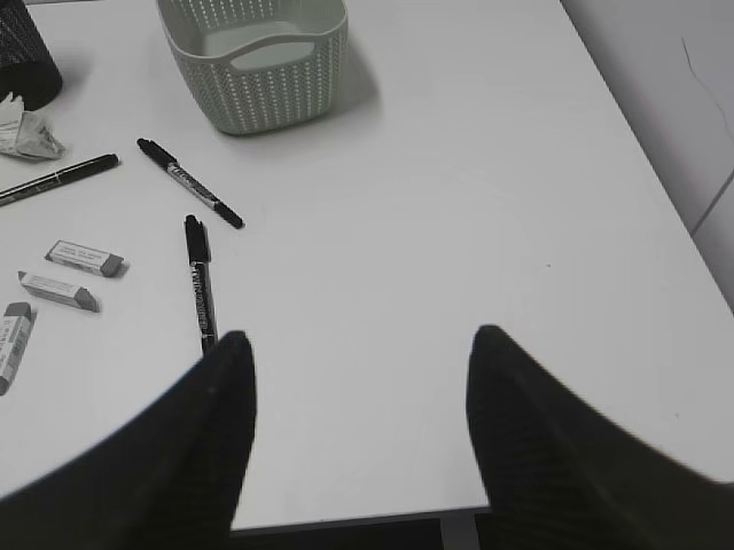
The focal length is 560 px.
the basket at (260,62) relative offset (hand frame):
left 8.1 cm, up 2.1 cm, forward 41.8 cm
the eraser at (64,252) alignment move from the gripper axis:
left 21.9 cm, down 10.2 cm
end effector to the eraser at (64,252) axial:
29.4 cm
